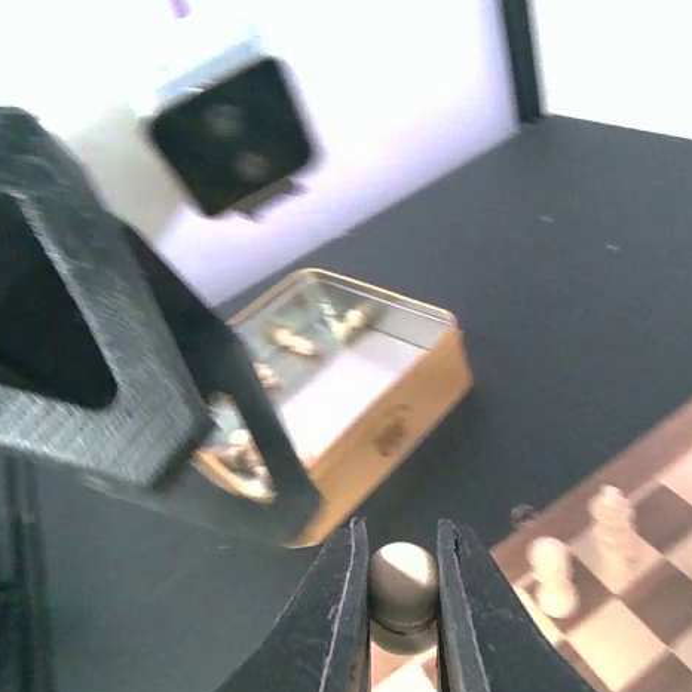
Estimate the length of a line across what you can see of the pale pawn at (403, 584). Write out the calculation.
True span ~ 1.6 cm
Endpoints: (403, 542), (403, 654)
Apparent span = 654 - 542 = 112 px
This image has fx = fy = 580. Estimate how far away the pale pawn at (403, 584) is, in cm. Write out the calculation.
Distance from the camera = focal length * true span / apparent span = 580 * 1.6 / 112 = 8.3 cm
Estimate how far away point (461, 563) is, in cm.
7.5
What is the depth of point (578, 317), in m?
0.449
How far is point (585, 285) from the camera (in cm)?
47.4
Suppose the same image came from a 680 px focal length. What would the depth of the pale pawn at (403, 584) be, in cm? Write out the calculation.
Distance from the camera = focal length * true span / apparent span = 680 * 1.6 / 112 = 9.7 cm
